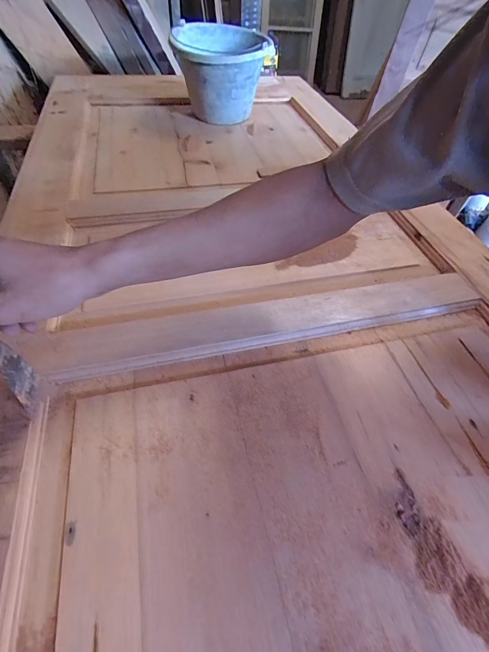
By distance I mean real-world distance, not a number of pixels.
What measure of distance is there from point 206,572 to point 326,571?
0.103 metres

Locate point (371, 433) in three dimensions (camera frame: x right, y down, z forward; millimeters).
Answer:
(142, 120, 339)

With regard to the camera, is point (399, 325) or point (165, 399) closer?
point (165, 399)

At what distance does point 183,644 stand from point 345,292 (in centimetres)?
41.6

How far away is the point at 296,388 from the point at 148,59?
1.483m

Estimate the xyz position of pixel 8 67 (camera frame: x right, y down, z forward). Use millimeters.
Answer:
(-821, -901, 1058)

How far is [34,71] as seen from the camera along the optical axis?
3.880ft

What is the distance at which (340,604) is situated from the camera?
0.822 feet

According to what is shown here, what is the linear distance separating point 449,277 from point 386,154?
340 millimetres

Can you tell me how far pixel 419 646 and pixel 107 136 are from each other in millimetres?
997

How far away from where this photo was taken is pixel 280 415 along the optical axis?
34.5 cm

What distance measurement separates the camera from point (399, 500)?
11.80 inches

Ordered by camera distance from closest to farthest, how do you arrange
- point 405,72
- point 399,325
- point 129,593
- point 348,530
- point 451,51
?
point 451,51 → point 129,593 → point 348,530 → point 399,325 → point 405,72

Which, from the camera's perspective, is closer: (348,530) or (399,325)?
(348,530)

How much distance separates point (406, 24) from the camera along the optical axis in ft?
4.527

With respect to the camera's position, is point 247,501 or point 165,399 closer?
point 247,501

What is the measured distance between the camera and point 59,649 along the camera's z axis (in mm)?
231

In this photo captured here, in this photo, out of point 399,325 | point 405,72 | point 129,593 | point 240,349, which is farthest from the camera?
point 405,72

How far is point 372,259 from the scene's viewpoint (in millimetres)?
518

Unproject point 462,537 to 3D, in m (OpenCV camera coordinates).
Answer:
(0.202, 0.196, 0.282)

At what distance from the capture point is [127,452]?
0.311m

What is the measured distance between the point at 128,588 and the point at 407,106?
1.424 feet

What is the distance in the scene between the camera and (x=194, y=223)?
10.59 inches
